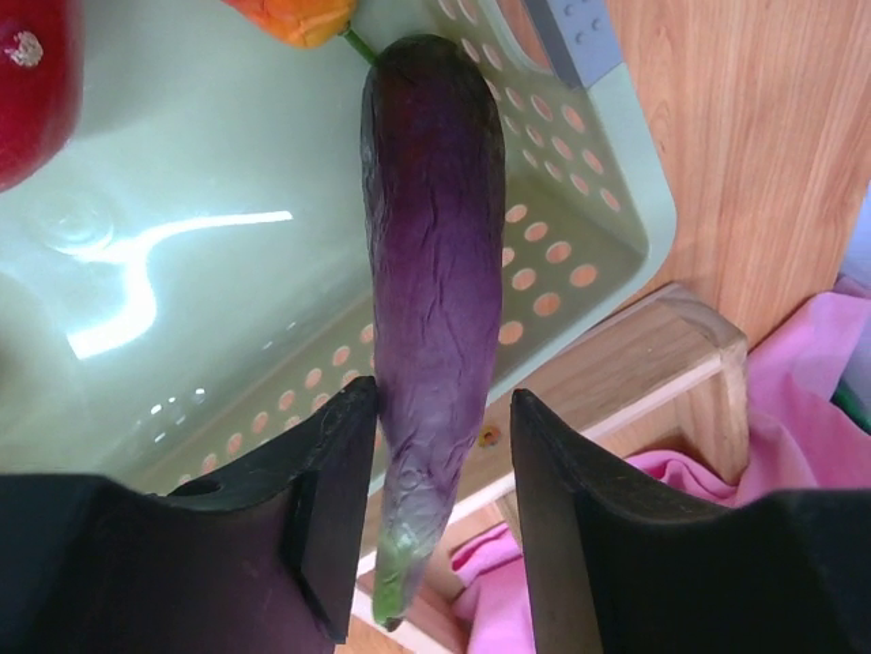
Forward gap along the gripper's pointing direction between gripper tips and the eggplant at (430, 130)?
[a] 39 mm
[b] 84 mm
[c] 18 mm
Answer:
[a]
